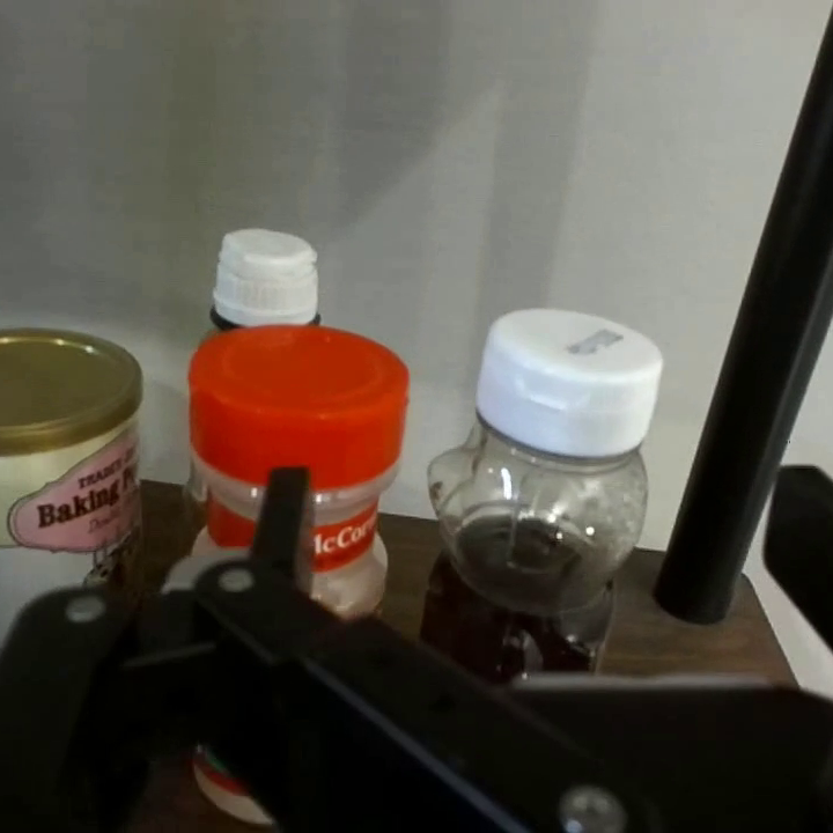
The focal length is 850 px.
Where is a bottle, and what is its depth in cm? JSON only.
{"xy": [539, 484], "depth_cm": 19.0}
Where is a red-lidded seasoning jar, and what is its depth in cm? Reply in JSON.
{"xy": [297, 389], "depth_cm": 19.1}
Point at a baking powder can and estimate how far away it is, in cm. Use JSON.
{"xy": [9, 403], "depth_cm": 23.1}
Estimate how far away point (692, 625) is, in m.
0.338
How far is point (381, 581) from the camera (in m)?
0.222
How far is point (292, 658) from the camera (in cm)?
9.3
